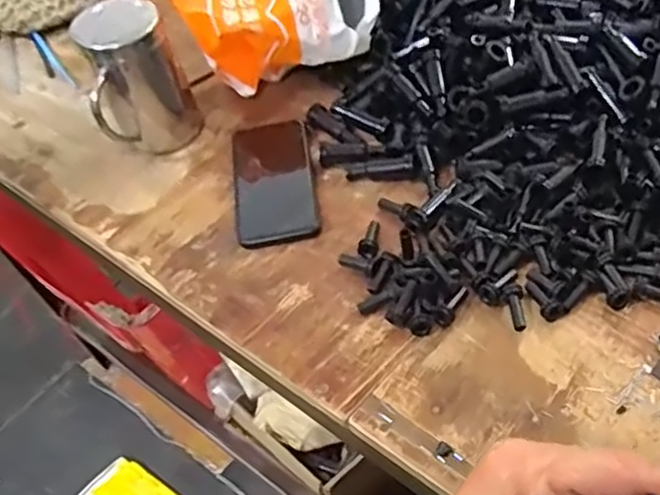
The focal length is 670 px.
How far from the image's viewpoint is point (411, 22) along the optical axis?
2.476ft

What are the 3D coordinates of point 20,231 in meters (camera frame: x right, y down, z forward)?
(-0.454, -0.011, 1.118)

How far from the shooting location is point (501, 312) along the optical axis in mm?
531

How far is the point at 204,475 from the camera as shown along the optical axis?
4.197ft

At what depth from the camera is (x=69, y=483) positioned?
4.363 ft

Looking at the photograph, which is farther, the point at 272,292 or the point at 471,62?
the point at 471,62

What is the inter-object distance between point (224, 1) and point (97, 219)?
0.234m

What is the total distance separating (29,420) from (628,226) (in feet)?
4.140

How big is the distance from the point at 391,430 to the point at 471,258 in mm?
168

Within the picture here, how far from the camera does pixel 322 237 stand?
24.47 inches

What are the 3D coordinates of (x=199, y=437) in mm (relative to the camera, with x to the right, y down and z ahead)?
(-251, 386, 1346)

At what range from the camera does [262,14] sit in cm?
67.9

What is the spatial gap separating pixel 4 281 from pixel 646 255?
1.435 m

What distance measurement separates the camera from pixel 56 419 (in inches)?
55.31

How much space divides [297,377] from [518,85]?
0.336m

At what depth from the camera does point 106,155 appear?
2.422 ft

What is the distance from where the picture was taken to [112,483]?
4.141 feet

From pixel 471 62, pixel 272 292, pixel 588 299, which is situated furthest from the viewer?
pixel 471 62

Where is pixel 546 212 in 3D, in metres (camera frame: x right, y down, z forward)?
(0.191, -0.029, 0.571)

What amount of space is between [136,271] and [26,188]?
7.04 inches

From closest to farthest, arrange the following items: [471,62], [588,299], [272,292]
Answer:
[588,299], [272,292], [471,62]

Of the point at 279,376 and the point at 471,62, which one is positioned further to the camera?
the point at 471,62
